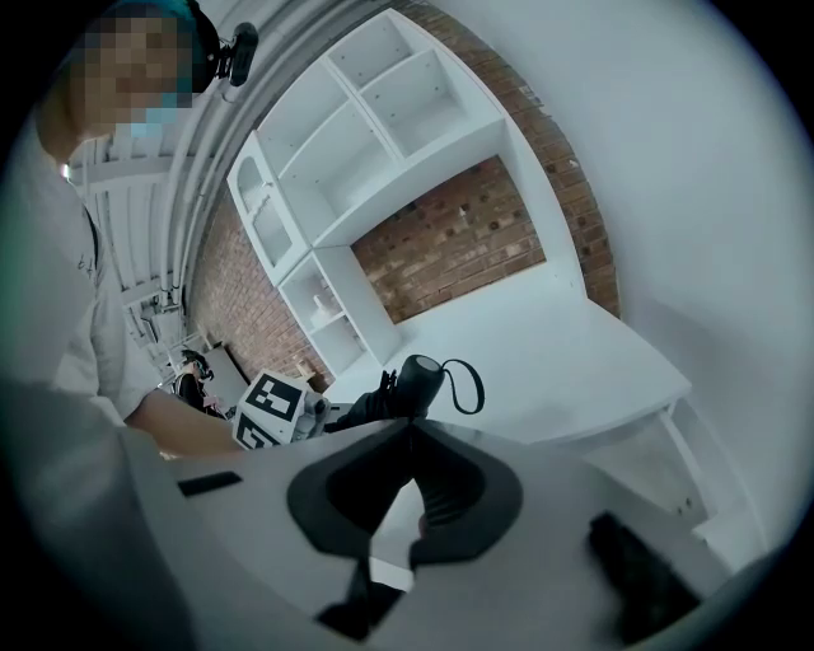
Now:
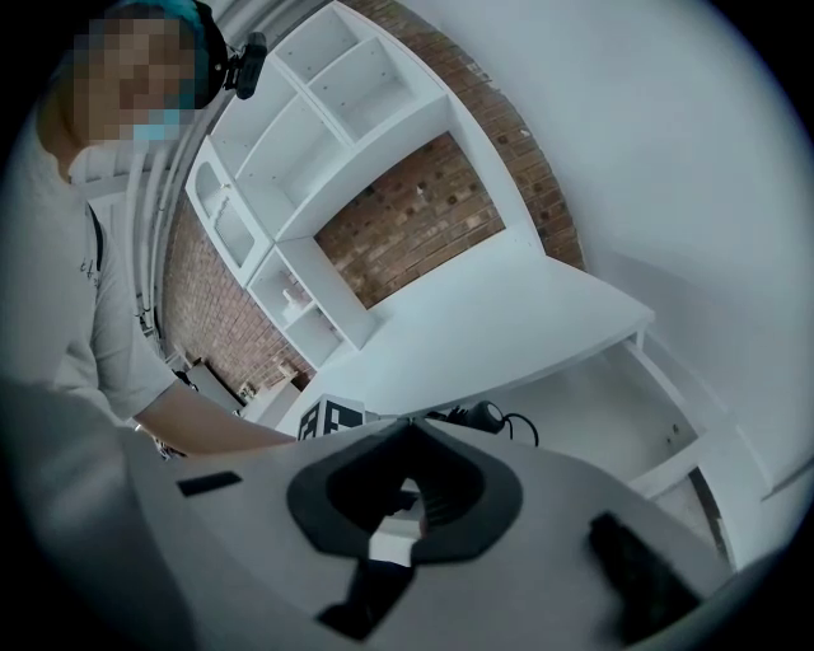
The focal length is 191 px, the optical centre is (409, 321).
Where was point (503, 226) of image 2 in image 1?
[543, 258]
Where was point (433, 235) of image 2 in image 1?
[470, 259]
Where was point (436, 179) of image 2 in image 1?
[480, 203]
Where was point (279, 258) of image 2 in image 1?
[314, 264]
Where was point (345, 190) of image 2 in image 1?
[388, 204]
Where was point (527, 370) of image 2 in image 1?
[561, 430]
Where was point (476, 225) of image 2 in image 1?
[515, 254]
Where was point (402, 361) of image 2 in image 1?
hidden
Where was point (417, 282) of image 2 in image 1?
[449, 305]
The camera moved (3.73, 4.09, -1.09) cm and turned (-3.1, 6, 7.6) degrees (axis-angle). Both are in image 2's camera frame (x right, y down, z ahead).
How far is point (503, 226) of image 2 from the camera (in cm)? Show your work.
Match in image 1: (543, 258)
Lens distortion: too large to triangulate
Depth ≈ 72.7 cm
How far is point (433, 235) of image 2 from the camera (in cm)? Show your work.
Match in image 1: (470, 259)
Lens distortion: small
Without the rotation = (470, 259) rotated by (3.1, -6, -7.6) degrees = (440, 243)
Parallax in y = 243 − 235 = 8 px, too small to triangulate
Depth ≈ 79.8 cm
